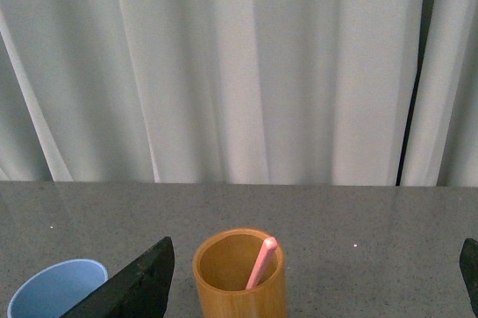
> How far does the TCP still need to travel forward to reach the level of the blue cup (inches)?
6.1
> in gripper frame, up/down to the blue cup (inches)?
down: 7.7
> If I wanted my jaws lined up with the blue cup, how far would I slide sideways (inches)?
left: 8.8
